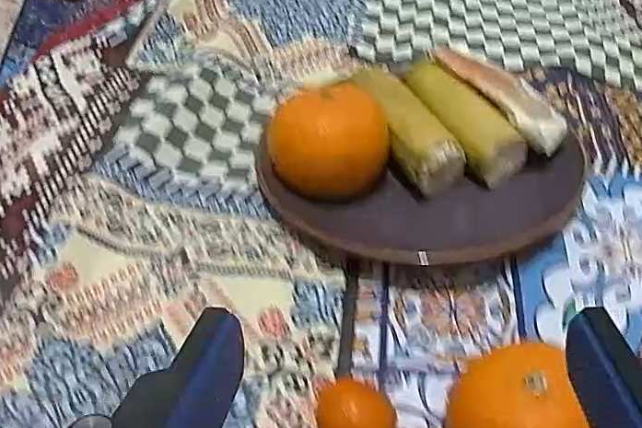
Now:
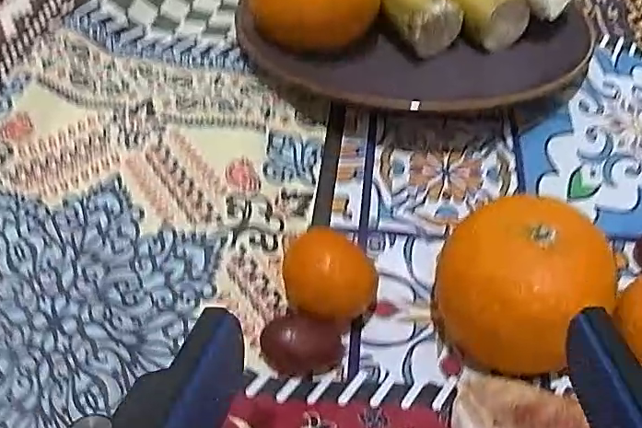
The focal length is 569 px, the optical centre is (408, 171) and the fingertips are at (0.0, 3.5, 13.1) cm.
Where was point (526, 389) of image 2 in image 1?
out of view
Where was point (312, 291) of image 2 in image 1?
out of view
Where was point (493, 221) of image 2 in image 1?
[494, 372]
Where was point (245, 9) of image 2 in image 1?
[263, 153]
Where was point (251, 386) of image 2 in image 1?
out of view
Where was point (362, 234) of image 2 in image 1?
[381, 372]
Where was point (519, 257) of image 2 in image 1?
[516, 404]
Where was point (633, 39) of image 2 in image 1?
[625, 156]
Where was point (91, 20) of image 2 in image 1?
[121, 167]
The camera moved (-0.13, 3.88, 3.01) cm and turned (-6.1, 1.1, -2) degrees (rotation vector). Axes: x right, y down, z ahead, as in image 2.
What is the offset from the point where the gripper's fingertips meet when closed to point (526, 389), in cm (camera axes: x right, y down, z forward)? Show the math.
In image 1: out of view, so can't triangulate
Depth ≈ 17.0 cm
Right of the camera ≈ 3.8 cm
Down from the camera ≈ 7.0 cm
Offset = (right, down, depth) - fingertips = (3.8, 7.0, 17.0) - (0.0, 3.5, 13.1) = (3.8, 3.5, 3.9) cm
Between the fingers? no
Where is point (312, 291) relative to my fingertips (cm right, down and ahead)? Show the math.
In image 1: out of view, so can't triangulate
Depth ≈ 17.7 cm
Right of the camera = (x - centre x) × depth / focal length = (312 - 408) × 17.7 / 569 = -3.0 cm
Down from the camera = (y - centre y) × depth / focal length = (291 - 171) × 17.7 / 569 = 3.7 cm
Offset = (right, down, depth) - fingertips = (-3.0, 3.7, 17.7) - (0.0, 3.5, 13.1) = (-3.0, 0.2, 4.6) cm
Between the fingers? no
